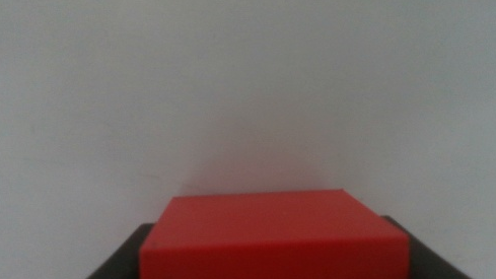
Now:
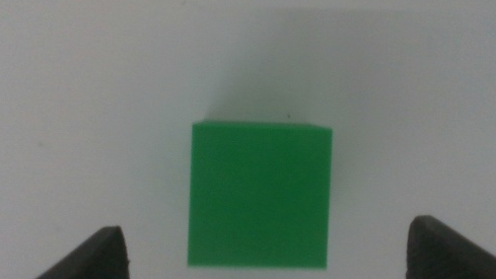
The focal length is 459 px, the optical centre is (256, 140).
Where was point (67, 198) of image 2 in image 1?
out of view
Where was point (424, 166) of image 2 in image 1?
out of view
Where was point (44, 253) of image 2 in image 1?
out of view
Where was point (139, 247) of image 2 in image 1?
out of view
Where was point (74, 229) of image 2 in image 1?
out of view
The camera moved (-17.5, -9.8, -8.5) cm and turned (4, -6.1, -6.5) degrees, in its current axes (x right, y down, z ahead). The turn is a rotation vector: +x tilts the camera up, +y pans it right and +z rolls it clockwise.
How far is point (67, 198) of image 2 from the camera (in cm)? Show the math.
In image 1: out of view, so can't triangulate
Depth ≈ 20.8 cm
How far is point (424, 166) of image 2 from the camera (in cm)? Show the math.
In image 1: out of view, so can't triangulate
Depth ≈ 21.5 cm
